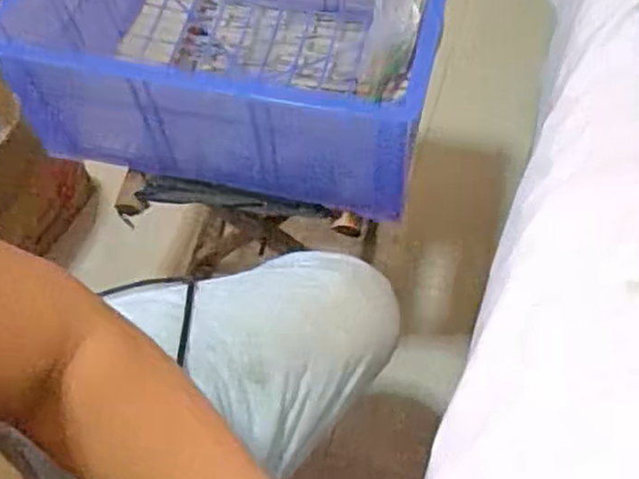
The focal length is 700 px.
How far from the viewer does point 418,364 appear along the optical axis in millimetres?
1005

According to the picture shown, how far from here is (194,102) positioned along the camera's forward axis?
65.9cm

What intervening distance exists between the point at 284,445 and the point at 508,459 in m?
0.164

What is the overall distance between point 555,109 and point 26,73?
1.644 feet

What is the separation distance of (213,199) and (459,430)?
0.401 meters

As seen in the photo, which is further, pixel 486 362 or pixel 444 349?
pixel 444 349

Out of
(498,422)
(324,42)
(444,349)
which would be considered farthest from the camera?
(444,349)

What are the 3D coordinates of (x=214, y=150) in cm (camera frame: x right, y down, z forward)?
(-10.7, -9.2, 72.6)

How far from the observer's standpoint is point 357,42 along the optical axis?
86.5 cm

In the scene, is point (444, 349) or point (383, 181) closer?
point (383, 181)

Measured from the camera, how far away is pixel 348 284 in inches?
23.49

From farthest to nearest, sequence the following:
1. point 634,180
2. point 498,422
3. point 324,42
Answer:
point 324,42
point 634,180
point 498,422

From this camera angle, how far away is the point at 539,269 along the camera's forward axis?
0.548 metres

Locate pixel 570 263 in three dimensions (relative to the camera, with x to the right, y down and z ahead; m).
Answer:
(0.192, 0.018, 0.535)

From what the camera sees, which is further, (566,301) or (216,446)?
(566,301)

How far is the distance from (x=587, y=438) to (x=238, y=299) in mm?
270

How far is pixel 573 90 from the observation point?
0.615 meters

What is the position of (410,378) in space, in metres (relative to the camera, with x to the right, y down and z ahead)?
(0.128, 0.194, 0.988)

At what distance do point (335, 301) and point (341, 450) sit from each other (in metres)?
0.465

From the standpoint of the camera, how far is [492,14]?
1303 mm

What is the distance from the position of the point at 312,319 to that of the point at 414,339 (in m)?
0.508

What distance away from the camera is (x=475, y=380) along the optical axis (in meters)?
0.525

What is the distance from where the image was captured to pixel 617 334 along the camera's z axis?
0.487 m
